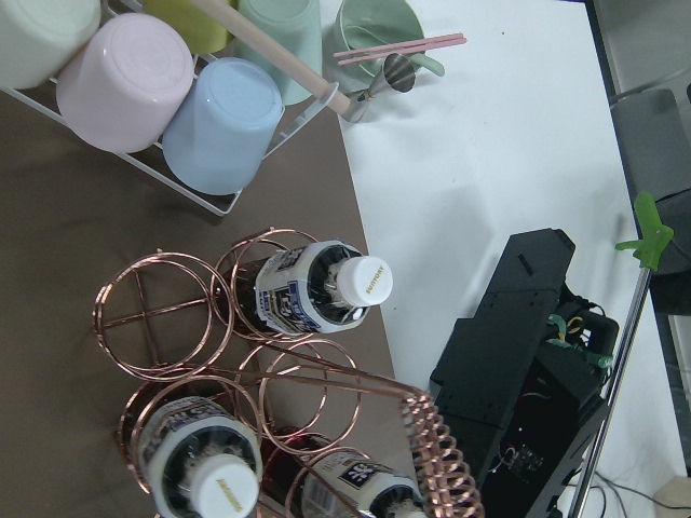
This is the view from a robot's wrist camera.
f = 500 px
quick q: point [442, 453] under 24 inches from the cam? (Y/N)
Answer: Y.
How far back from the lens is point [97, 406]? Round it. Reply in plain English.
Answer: The camera is 16 inches from point [97, 406].
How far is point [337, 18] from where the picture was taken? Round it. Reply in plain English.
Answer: About 25 inches from the camera.
